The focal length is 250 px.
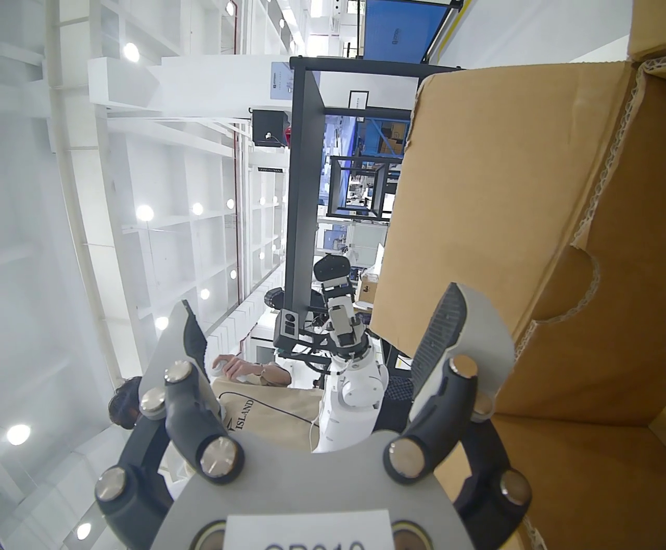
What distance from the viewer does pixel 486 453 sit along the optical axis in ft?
0.235

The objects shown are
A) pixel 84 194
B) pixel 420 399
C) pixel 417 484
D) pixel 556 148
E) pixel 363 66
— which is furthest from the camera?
pixel 84 194

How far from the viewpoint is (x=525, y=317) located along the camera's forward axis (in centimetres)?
16.3

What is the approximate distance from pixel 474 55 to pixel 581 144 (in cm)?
260.1

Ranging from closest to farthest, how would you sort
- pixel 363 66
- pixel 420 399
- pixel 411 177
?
pixel 420 399 → pixel 411 177 → pixel 363 66

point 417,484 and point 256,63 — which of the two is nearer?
point 417,484

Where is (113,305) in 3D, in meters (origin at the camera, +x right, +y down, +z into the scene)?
(-2.957, 0.362, 3.474)

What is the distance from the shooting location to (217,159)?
4.556 metres

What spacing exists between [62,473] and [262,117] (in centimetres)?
510.5

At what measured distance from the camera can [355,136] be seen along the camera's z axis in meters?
2.995

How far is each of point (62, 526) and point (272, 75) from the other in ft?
20.285

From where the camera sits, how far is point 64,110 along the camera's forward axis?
270.5 centimetres

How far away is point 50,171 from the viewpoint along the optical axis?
8.920ft

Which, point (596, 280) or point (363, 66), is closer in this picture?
point (596, 280)

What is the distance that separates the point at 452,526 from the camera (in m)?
0.048

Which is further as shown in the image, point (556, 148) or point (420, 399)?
point (556, 148)

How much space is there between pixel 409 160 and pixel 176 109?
430.6 cm

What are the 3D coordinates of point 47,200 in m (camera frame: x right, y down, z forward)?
(-3.245, -0.937, 2.737)

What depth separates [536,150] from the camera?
139mm

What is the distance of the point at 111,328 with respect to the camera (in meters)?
3.584

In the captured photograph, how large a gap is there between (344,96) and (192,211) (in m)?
3.046

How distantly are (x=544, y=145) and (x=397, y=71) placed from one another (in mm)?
530

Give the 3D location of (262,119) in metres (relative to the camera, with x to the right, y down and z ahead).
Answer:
(-0.833, -2.079, 3.224)
